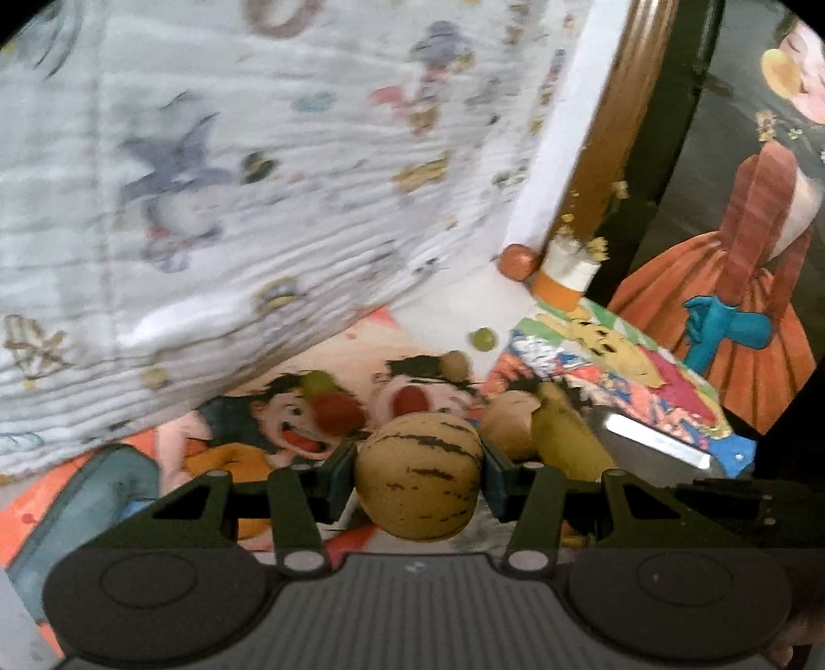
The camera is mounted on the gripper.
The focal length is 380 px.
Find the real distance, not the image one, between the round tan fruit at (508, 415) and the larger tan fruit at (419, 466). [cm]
16.1

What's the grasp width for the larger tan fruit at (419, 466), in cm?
4.3

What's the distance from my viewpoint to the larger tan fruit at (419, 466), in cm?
11.9

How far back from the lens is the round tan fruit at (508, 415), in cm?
26.6

